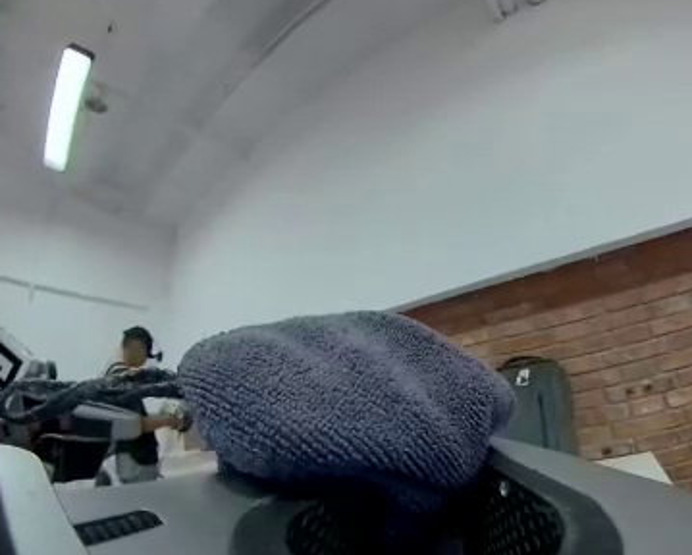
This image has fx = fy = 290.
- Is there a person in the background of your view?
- Yes, on the left
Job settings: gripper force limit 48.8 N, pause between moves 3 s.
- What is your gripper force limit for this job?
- 48.8 N
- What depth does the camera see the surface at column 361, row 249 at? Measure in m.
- 1.263 metres.
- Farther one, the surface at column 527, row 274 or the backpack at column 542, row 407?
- The surface at column 527, row 274.
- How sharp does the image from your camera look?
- Rather soft and slightly blurry
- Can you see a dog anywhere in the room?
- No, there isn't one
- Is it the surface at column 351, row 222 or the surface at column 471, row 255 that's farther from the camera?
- The surface at column 351, row 222.
